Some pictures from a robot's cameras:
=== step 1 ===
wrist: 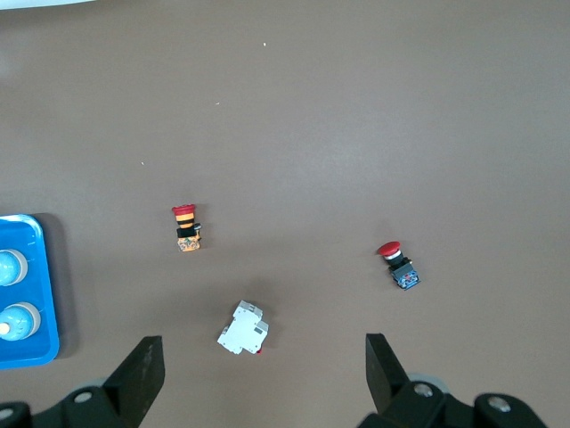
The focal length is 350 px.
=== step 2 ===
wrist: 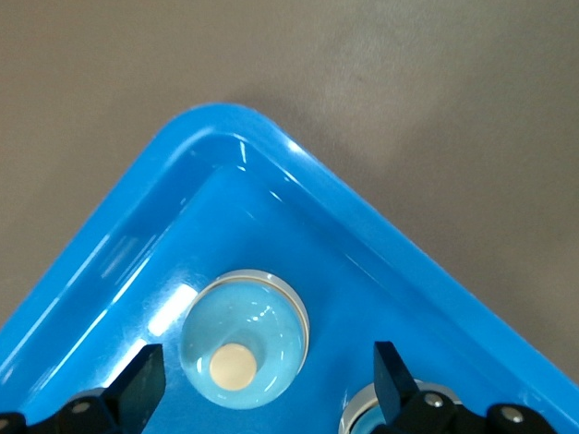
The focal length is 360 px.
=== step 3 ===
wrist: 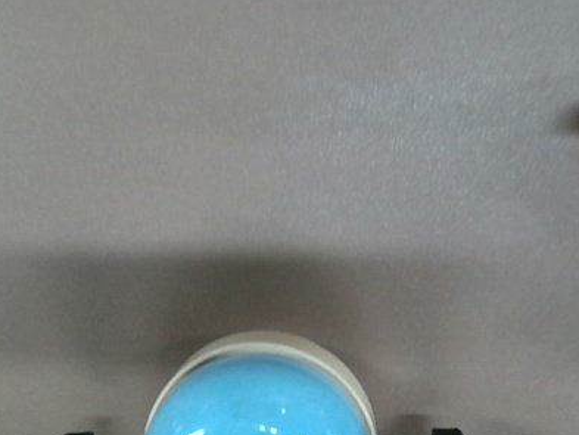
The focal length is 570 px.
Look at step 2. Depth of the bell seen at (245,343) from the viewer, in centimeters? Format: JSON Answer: {"answer_cm": 15.6}
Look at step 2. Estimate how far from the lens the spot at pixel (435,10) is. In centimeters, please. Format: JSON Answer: {"answer_cm": 17.9}
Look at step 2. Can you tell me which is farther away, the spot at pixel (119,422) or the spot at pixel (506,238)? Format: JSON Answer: {"answer": "spot at pixel (506,238)"}
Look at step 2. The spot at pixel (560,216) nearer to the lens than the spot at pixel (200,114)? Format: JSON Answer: {"answer": false}
